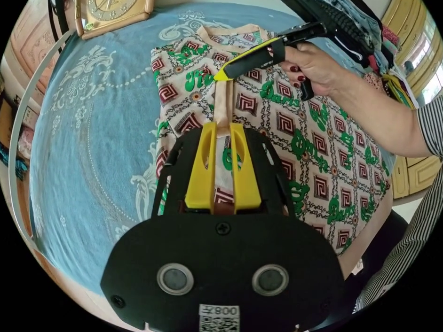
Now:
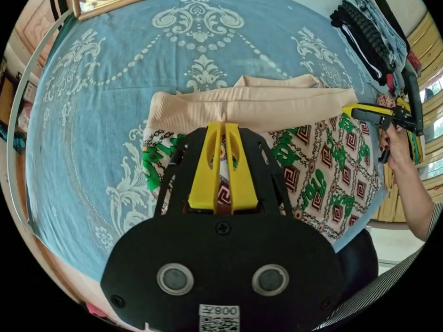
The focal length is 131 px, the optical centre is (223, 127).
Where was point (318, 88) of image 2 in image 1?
moved
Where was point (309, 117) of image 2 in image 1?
moved
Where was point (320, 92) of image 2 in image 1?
moved
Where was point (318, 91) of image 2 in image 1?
moved
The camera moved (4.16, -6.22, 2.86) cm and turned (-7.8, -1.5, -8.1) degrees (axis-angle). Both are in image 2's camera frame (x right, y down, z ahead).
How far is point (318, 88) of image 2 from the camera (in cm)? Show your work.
Match in image 1: it moved, so can't triangulate
Estimated depth ~ 24.8 cm
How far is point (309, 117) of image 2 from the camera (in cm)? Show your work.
Match in image 1: it moved, so can't triangulate
Estimated depth ~ 22.8 cm
